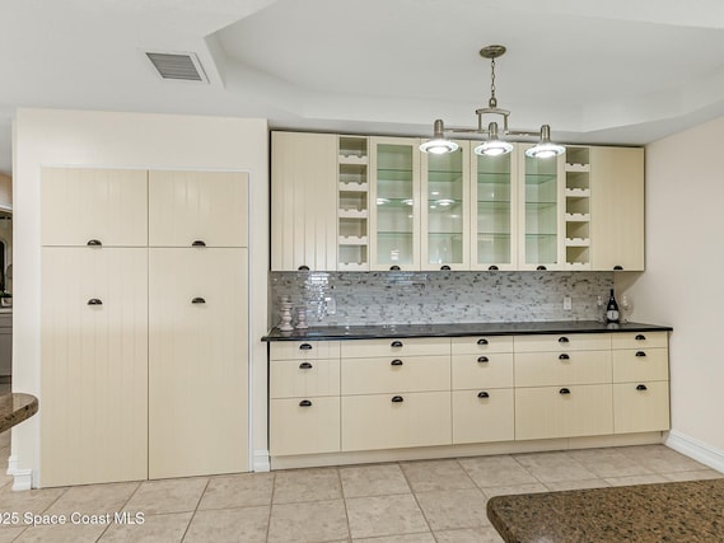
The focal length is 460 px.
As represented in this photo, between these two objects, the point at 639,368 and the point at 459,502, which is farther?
the point at 639,368

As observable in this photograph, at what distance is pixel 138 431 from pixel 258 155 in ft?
6.93

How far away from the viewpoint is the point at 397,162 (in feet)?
12.3

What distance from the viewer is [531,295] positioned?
13.7 ft

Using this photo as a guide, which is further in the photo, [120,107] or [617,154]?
[617,154]

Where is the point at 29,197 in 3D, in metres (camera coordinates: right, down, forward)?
(-2.24, -0.50, 3.18)

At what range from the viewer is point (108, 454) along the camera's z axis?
320cm

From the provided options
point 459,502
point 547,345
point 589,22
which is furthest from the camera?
point 547,345

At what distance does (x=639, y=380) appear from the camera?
3.63 meters

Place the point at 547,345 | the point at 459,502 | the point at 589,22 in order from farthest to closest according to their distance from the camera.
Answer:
the point at 547,345
the point at 459,502
the point at 589,22

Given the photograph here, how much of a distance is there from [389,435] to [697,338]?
8.03 ft

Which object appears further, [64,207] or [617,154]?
[617,154]

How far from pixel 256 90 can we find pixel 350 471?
2.70m

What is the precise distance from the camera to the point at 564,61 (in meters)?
2.78

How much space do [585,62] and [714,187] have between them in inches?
55.5

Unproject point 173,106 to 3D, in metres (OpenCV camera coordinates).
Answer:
(-1.26, -1.11, 3.11)

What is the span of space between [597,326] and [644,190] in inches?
50.4

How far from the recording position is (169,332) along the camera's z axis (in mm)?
3259

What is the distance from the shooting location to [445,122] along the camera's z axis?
346cm

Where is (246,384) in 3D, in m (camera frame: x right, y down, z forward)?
(-0.83, 0.81, 3.32)

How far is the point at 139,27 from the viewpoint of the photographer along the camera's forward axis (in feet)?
6.86

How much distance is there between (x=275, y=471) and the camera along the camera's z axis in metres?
3.34

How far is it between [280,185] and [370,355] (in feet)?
4.81
